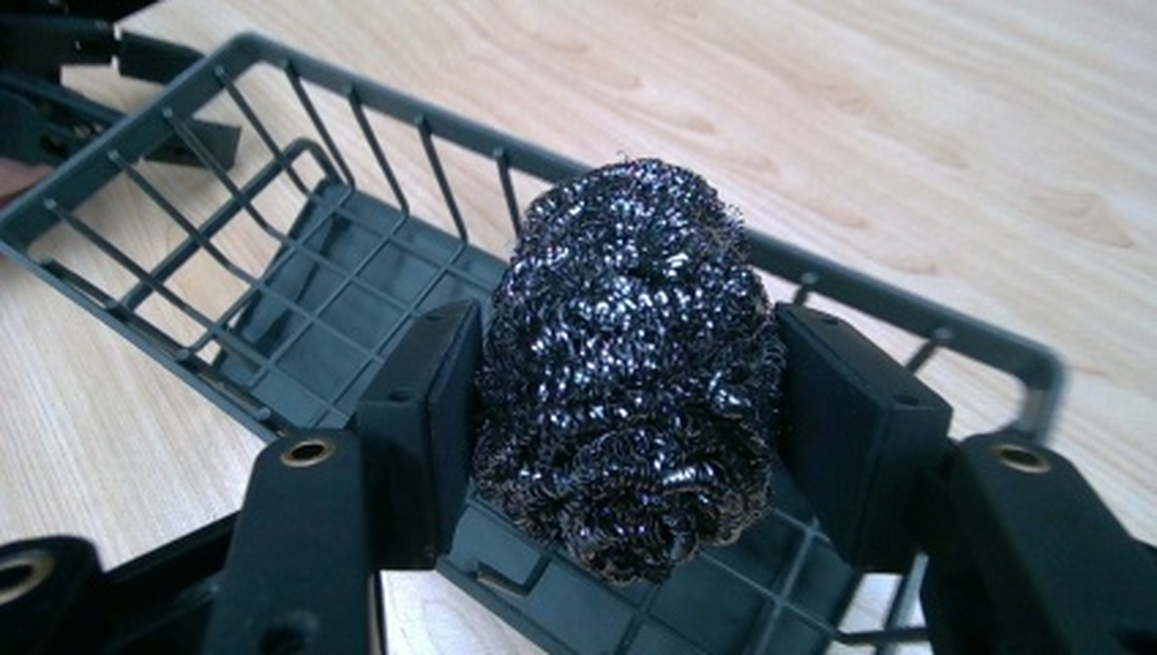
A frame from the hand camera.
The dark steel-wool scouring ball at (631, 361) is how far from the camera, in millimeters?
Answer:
75 millimeters
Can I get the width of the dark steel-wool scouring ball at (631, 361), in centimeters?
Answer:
4.3 centimeters
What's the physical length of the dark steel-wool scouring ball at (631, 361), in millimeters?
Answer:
60 millimeters
